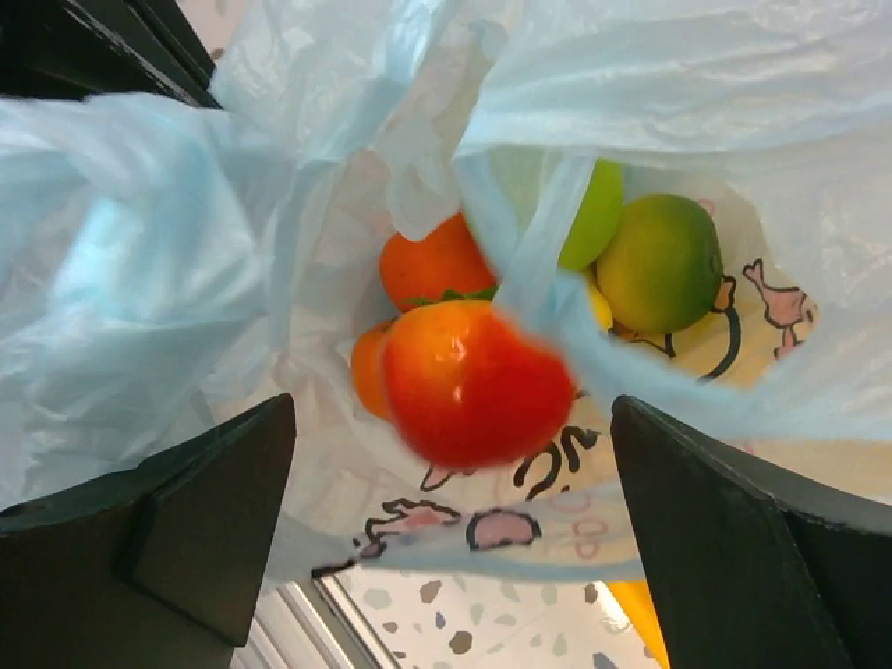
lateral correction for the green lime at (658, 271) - Right.
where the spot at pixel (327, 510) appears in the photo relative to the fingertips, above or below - Below.
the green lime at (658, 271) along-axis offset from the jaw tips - 12.1 centimetres.
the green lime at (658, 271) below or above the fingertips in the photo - Above.
